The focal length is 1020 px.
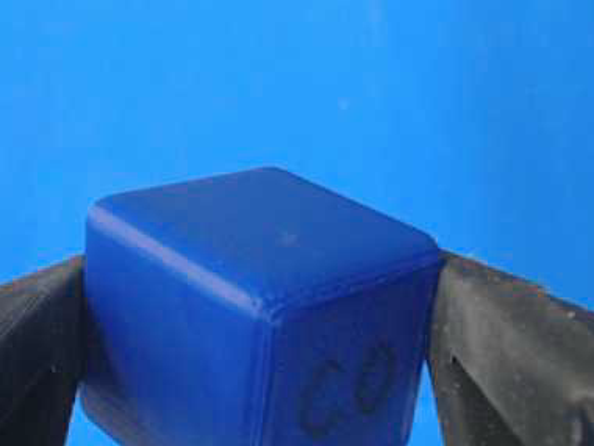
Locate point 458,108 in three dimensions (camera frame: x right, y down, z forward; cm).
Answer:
(7.5, -5.3, 47.5)

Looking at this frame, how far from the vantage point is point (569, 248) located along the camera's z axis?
1.511 feet

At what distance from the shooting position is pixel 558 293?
451mm

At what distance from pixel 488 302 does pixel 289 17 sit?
14.43 inches

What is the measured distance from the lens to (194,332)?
0.129 m

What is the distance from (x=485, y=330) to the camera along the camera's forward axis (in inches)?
4.63

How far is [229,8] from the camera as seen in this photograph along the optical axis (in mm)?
467

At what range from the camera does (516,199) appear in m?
0.464

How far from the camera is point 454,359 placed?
126 mm

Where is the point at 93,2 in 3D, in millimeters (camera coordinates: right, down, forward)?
(-91, -99, 454)

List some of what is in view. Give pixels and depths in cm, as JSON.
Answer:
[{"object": "block", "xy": [260, 334], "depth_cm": 12.2}]

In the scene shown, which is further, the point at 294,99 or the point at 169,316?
the point at 294,99

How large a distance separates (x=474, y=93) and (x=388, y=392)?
0.352 m

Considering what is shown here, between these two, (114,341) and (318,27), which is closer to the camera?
(114,341)

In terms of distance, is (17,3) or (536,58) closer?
(17,3)

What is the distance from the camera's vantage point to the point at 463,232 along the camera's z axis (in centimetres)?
45.2

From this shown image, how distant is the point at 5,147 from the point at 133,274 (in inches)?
11.93

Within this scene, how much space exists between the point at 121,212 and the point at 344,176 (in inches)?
12.36
